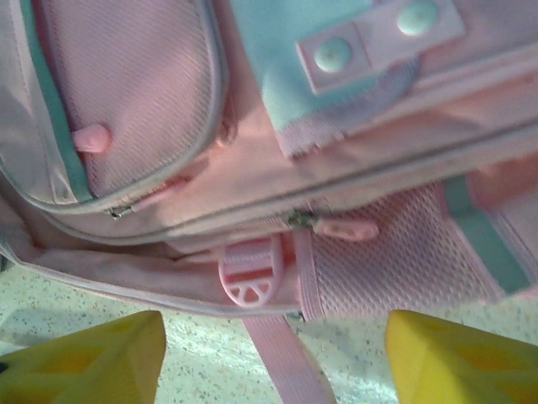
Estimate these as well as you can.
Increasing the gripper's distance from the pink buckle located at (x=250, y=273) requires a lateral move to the right.
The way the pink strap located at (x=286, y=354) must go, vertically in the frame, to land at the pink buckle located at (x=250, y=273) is up.
